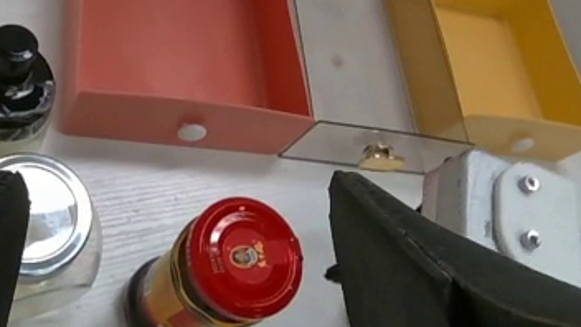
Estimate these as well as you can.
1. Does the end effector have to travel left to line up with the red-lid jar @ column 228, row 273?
nope
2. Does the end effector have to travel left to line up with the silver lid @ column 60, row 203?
yep
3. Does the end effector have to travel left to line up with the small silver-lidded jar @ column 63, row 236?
yep
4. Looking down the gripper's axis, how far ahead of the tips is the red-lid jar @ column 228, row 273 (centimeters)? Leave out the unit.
6.2
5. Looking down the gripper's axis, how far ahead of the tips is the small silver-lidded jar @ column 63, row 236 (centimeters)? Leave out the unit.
8.0
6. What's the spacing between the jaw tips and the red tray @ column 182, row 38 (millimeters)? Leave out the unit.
420
